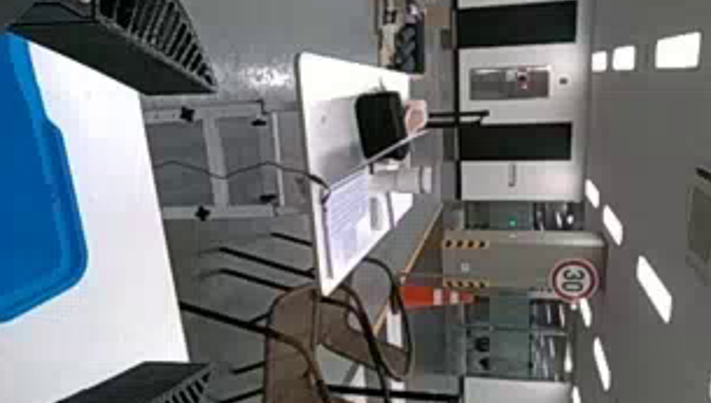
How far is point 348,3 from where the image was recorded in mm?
3846

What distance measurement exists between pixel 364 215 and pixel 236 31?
4.039 feet

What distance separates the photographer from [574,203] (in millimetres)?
9665

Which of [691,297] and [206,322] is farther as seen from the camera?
[691,297]

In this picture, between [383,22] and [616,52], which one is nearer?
[383,22]

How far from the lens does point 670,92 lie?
4.83 meters

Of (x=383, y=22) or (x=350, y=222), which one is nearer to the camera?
(x=350, y=222)

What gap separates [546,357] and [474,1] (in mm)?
7136

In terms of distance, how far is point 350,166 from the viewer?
150.6cm

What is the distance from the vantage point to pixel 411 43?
553.0cm

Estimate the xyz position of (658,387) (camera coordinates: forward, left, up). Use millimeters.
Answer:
(4859, -3139, -1932)

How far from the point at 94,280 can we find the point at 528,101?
9640 millimetres

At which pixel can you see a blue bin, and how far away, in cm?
(26,196), 38.8 cm

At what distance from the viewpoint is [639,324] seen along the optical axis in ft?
18.49

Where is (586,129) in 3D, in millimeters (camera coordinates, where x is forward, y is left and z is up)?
(9148, -4312, 1351)

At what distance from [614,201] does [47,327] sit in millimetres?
7859

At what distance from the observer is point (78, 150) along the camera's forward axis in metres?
0.50

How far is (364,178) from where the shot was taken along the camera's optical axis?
5.346 ft
